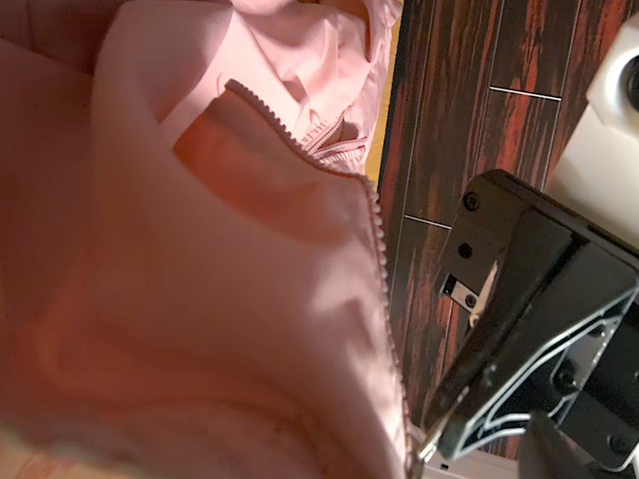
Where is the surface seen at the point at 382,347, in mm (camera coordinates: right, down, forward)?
(15, 23, 105)

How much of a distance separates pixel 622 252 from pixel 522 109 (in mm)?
568

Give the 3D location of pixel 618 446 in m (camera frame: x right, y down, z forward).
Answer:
(0.109, 0.071, 0.152)

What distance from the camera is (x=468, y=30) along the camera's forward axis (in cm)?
64.9

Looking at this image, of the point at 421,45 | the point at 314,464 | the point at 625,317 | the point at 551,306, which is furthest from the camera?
the point at 421,45

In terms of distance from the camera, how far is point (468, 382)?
115mm

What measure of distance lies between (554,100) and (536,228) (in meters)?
0.574

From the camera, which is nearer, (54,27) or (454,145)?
(54,27)

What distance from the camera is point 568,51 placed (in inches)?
22.95

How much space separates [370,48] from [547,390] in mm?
317

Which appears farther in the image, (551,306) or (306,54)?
(306,54)

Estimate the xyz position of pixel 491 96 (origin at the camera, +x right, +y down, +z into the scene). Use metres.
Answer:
(0.272, -0.210, 0.652)

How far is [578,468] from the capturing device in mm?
79

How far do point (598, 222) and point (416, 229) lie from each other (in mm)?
612

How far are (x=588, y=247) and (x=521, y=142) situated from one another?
1.882 feet

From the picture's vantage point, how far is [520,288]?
12.9cm

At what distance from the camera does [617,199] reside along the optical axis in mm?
145

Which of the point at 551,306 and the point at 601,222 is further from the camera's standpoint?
the point at 601,222

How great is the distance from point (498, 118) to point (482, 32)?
0.129 metres

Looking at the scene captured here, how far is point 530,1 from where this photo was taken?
0.594 metres

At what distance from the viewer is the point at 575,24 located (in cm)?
57.1

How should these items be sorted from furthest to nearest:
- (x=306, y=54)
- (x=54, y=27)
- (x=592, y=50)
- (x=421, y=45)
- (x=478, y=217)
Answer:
(x=421, y=45) > (x=592, y=50) > (x=306, y=54) > (x=54, y=27) > (x=478, y=217)

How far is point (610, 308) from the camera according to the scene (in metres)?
0.126
